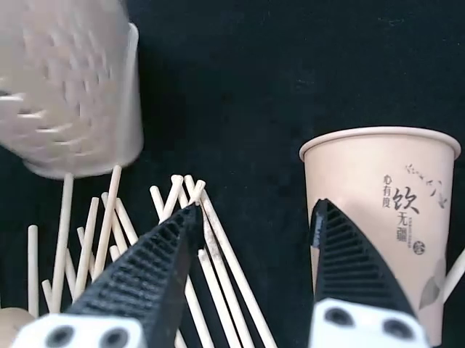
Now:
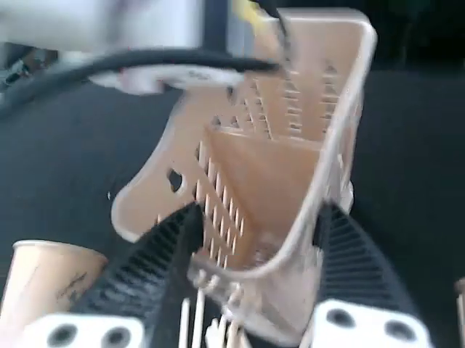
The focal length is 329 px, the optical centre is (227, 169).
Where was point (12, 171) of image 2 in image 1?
out of view
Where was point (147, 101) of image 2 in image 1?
out of view
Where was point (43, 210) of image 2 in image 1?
out of view
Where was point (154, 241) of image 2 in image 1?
on the gripper
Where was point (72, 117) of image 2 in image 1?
out of view
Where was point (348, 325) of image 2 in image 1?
on the gripper
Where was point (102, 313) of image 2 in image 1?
on the gripper
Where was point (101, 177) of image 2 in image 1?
out of view
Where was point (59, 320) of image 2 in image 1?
on the gripper
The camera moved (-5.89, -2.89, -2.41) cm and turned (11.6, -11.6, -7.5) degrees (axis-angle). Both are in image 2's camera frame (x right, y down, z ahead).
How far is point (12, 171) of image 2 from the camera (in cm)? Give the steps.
In image 1: out of view, so can't triangulate
Depth by eye ≈ 43.4 cm
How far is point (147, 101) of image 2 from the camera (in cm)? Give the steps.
In image 1: out of view, so can't triangulate
Depth by eye ≈ 42.6 cm
